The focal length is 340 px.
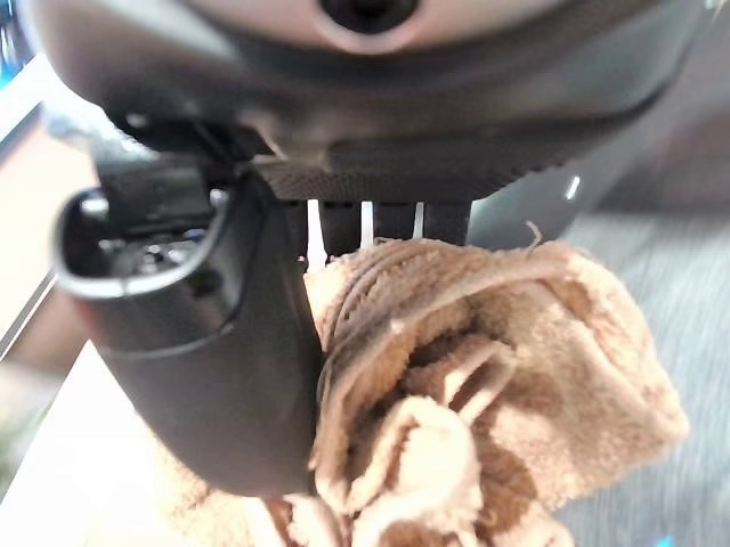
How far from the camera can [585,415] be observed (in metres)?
0.078

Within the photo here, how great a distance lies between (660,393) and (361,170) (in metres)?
0.082

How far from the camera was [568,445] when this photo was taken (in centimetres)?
7.9

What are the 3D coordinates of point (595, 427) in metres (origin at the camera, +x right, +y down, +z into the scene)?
(0.053, 0.033, 0.078)

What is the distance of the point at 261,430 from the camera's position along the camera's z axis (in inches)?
2.56

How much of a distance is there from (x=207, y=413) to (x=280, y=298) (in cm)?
2.4

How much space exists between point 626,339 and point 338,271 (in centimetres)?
6.9

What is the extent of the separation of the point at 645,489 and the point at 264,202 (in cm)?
15.0

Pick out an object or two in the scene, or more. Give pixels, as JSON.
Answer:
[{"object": "cloth", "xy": [489, 386]}]

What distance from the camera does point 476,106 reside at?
0.049 metres

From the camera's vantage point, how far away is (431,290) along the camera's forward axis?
0.071 metres

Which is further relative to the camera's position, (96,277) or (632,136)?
(632,136)

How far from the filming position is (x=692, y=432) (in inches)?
4.51

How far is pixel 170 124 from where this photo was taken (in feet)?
0.167

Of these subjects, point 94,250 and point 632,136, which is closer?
point 94,250

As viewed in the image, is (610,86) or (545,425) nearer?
(610,86)

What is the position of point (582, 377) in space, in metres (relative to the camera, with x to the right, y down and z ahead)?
(0.048, 0.020, 0.075)

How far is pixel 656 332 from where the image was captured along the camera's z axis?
0.133m
